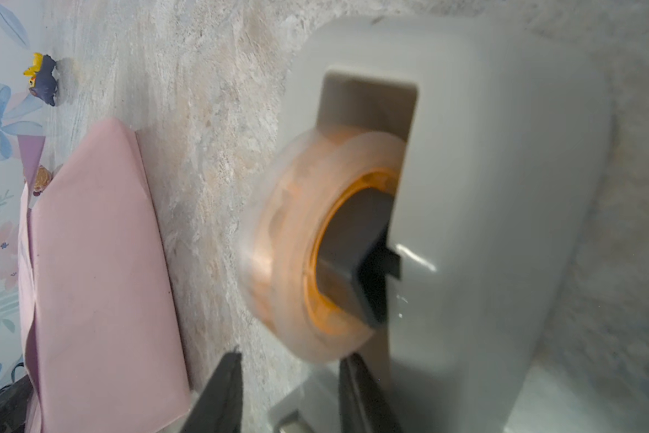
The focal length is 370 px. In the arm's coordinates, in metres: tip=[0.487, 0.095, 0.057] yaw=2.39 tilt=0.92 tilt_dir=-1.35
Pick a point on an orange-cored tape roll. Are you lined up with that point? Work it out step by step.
Orange-cored tape roll: at (305, 245)
Spot straight below the gripper: (397, 323)
Gap right in the image ~ 0.017 m (measured parallel to the ground, though from here the point appears left of the landing spot)
Gap up in the image ~ 0.035 m
Image right, in the arm's axes = (cos(yaw), sin(yaw)) = (cos(2.39), sin(2.39)) = (-0.731, 0.683)
Image up, in the arm's axes = (-sin(yaw), cos(yaw)) = (-0.683, -0.731)
Move = gap right * image right + gap up * image up = 0.017 * (-0.731, 0.683) + 0.035 * (-0.683, -0.731) = (-0.036, -0.014) m
New position = tip + move = (0.487, 0.095) + (-0.036, -0.014) = (0.451, 0.081) m
Distance to move = sqrt((-0.036)**2 + (-0.014)**2) = 0.039 m
Lined up (within 0.02 m)? 0.039 >= 0.02, so no
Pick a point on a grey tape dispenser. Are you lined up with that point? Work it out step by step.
Grey tape dispenser: at (494, 175)
Spot straight below the gripper: (397, 323)
Gap right in the image ~ 0.048 m
Gap up in the image ~ 0.049 m
Image right, in the arm's axes = (cos(yaw), sin(yaw)) = (cos(2.39), sin(2.39)) = (-0.731, 0.683)
Image up, in the arm's axes = (-sin(yaw), cos(yaw)) = (-0.683, -0.731)
Move = gap right * image right + gap up * image up = 0.048 * (-0.731, 0.683) + 0.049 * (-0.683, -0.731) = (-0.069, -0.003) m
New position = tip + move = (0.487, 0.095) + (-0.069, -0.003) = (0.418, 0.092) m
Distance to move = sqrt((-0.069)**2 + (-0.003)**2) = 0.069 m
Lined up (within 0.02 m)? 0.069 >= 0.02, so no
